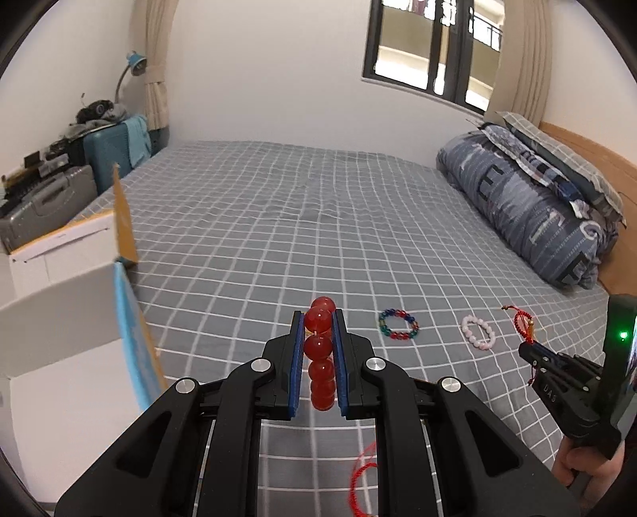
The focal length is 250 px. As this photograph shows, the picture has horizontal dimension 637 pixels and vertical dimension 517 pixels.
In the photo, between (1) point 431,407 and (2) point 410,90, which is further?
(2) point 410,90

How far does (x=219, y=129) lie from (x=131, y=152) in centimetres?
44.9

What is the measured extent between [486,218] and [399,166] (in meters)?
0.460

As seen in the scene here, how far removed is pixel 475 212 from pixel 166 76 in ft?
5.264

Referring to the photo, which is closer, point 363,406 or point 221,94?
point 363,406

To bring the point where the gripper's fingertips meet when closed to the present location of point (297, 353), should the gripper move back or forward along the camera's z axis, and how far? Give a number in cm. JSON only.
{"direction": "back", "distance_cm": 4.2}

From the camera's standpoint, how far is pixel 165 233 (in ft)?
1.598

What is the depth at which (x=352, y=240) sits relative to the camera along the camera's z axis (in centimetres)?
55.9

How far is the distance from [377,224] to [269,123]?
0.763 meters

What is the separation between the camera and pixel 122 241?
0.248 meters

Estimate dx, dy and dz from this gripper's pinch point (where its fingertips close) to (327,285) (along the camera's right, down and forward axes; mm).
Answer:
(19, 6, 282)

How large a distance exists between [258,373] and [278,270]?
1.188ft

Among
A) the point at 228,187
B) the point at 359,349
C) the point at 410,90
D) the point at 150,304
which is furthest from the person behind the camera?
the point at 410,90

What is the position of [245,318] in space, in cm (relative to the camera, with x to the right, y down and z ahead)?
(-10.0, 8.0, 32.8)

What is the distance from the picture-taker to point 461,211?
2.762 ft

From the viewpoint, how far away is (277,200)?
69.4 cm

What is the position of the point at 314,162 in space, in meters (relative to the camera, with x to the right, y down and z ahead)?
(-0.007, -0.417, 0.969)

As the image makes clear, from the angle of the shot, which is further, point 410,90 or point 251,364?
point 410,90

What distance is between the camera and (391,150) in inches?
42.77

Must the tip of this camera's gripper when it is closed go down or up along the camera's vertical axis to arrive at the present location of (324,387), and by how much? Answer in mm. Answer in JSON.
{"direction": "down", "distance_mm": 31}

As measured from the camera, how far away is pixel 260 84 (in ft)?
2.925

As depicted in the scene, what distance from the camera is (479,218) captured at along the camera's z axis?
0.827 m

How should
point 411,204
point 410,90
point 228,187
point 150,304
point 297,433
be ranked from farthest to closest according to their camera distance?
point 410,90
point 411,204
point 228,187
point 150,304
point 297,433

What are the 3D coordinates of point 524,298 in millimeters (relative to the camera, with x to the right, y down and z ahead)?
(500, 89, 425)

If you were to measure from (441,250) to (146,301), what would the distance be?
0.658m

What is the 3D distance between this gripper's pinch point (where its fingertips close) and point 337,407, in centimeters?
16.9

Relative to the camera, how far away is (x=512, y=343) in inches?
12.62
